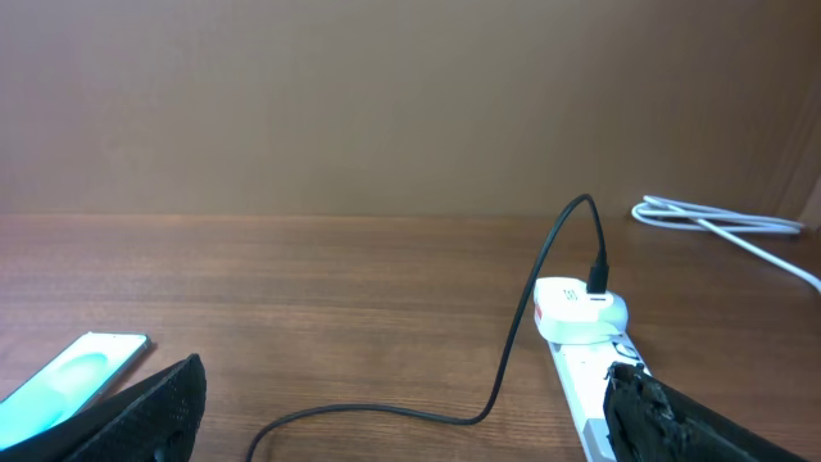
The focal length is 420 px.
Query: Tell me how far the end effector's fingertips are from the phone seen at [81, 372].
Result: About 37.4 cm.
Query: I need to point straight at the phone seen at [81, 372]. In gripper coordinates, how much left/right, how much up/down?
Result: 27.0 cm to the left and 17.8 cm down.
